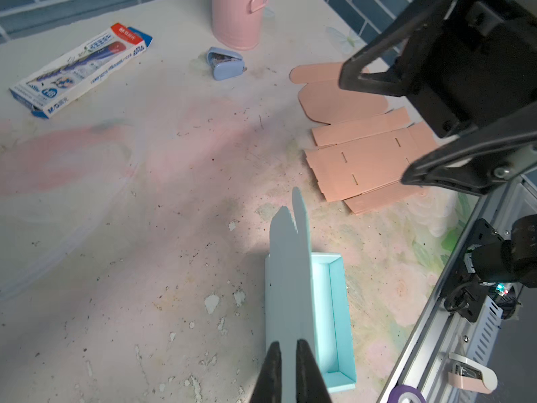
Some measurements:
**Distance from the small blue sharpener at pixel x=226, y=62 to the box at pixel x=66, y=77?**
In the real scene, the box at pixel x=66, y=77 and the small blue sharpener at pixel x=226, y=62 are separated by 0.225 metres, point to point.

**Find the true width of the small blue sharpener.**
The estimated width of the small blue sharpener is 0.058 metres.

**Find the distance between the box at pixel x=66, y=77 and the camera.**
Relative to the camera, the box at pixel x=66, y=77 sits at a depth of 0.319 metres.

